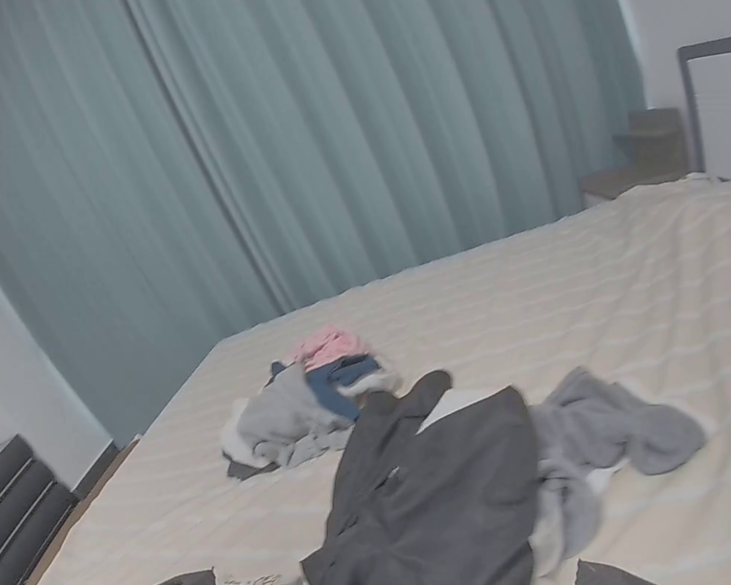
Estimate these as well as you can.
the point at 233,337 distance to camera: 1569 mm.
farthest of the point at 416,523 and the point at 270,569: The point at 270,569.
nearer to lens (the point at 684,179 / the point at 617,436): The point at 617,436.
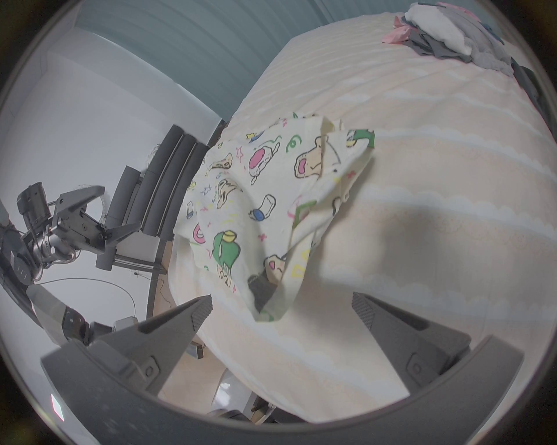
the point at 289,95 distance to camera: 267 mm.
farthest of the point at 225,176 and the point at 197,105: The point at 197,105.
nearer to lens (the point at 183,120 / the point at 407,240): The point at 407,240.
